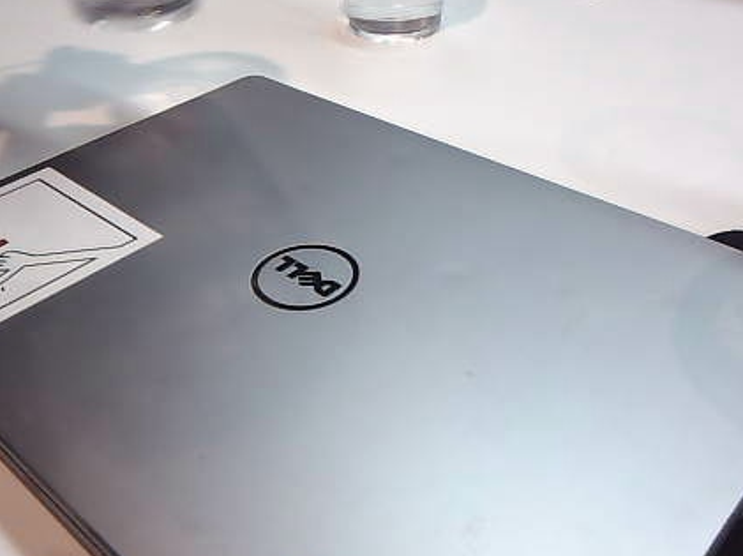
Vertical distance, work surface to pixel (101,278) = 2.2 cm.
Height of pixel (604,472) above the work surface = 2.3 cm.
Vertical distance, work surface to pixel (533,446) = 2.3 cm.
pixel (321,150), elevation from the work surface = 2.3 cm.
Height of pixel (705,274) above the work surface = 2.4 cm.
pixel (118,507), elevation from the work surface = 2.1 cm.
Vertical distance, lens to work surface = 20.1 cm.
